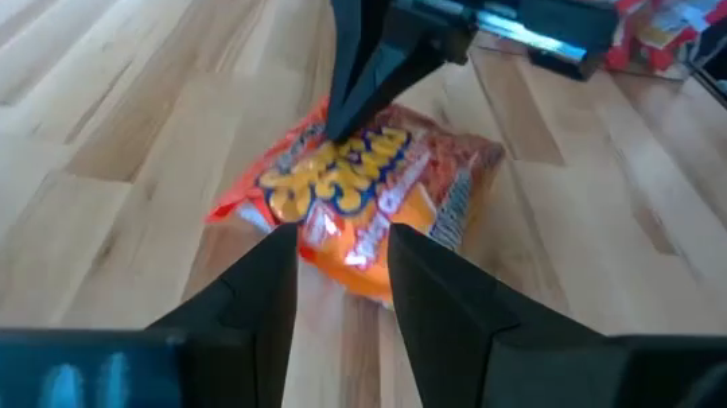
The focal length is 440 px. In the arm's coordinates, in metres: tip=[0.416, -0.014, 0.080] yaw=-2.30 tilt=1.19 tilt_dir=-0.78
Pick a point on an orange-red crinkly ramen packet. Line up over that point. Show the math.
Orange-red crinkly ramen packet: pixel (407, 174)
Spot straight below the gripper: (307, 390)
Gap right in the image ~ 0.042 m
Gap up in the image ~ 0.086 m
Image right, in the arm's axes = (cos(yaw), sin(yaw)) = (cos(-2.30), sin(-2.30)) = (-0.666, -0.746)
Image up, in the arm's axes = (-sin(yaw), cos(yaw)) = (0.746, -0.666)
Move = gap right * image right + gap up * image up = 0.042 * (-0.666, -0.746) + 0.086 * (0.746, -0.666) = (0.036, -0.089) m
Goal = tip + move = (0.416, -0.014) + (0.036, -0.089) = (0.452, -0.103) m
Distance to move = sqrt(0.036**2 + (-0.089)**2) = 0.096 m
Lined up already (within 0.02 m)? 0.096 >= 0.02, so no
